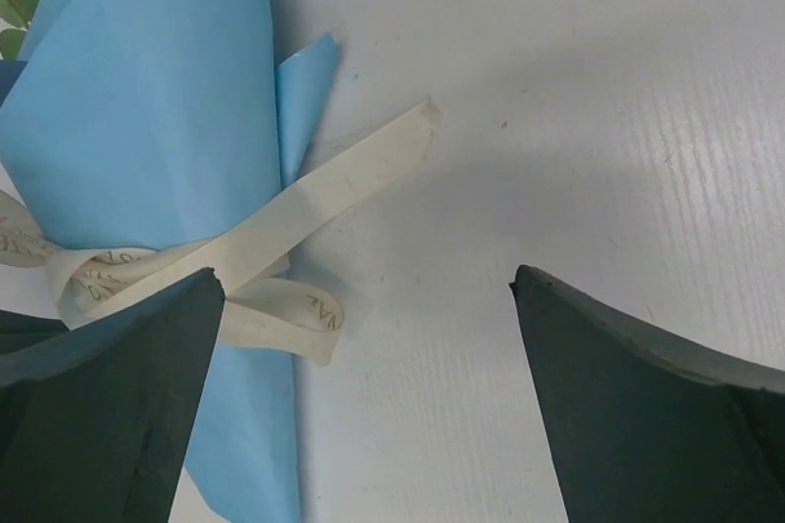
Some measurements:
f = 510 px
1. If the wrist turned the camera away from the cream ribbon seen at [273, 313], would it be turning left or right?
Right
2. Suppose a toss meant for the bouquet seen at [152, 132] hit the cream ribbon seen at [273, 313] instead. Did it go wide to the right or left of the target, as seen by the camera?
Right
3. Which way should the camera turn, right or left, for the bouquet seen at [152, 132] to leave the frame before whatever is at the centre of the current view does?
Right
